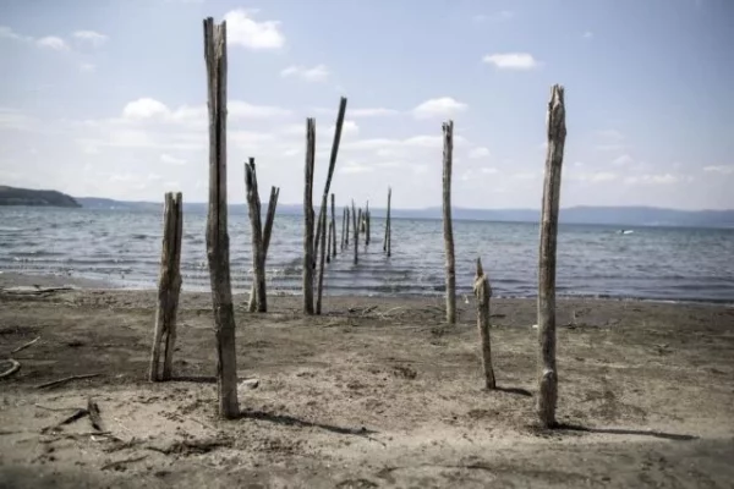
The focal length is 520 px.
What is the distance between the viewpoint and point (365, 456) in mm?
4734

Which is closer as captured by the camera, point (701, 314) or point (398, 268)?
point (701, 314)

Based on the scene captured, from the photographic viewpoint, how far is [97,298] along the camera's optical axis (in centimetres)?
1343

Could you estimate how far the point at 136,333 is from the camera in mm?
8969

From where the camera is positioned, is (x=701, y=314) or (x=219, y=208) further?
(x=701, y=314)

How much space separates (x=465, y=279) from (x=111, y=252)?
1897 centimetres

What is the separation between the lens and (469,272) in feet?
81.2

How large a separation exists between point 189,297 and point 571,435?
467 inches

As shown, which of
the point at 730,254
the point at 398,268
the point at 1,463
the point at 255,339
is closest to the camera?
the point at 1,463

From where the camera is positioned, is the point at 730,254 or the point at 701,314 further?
the point at 730,254

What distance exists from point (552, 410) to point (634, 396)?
5.92 feet

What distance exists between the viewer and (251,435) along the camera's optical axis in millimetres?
5066

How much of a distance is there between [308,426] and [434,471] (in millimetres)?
1495

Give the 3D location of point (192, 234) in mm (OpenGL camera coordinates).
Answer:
(-16107, 961, -47906)

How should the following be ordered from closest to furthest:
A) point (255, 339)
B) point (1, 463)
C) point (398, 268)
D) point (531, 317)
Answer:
point (1, 463)
point (255, 339)
point (531, 317)
point (398, 268)

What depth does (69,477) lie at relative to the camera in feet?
13.8

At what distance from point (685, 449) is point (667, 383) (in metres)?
2.34

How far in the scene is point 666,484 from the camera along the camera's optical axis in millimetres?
4328

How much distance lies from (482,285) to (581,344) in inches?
155

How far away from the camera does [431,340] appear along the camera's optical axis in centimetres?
929

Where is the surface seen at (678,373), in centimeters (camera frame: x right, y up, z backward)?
(457, -189, -761)

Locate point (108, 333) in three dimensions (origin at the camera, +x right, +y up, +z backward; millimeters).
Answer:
(-4413, -1513, -8844)

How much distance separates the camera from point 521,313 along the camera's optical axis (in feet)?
44.9
